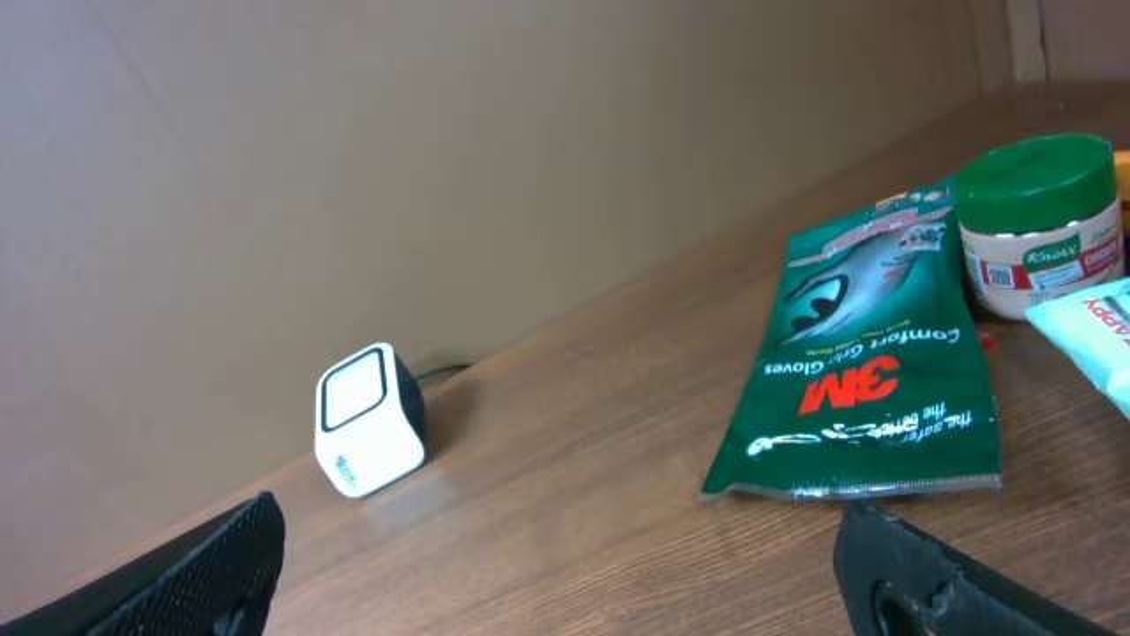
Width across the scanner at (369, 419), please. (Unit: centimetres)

Approximately 10.7 centimetres.

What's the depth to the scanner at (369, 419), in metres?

Approximately 0.505 metres.

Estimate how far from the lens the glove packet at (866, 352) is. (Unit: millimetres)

Approximately 331 millimetres.

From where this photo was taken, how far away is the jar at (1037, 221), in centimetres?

Approximately 28.7 centimetres.

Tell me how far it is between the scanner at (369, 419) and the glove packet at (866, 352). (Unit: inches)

Approximately 15.5 inches.

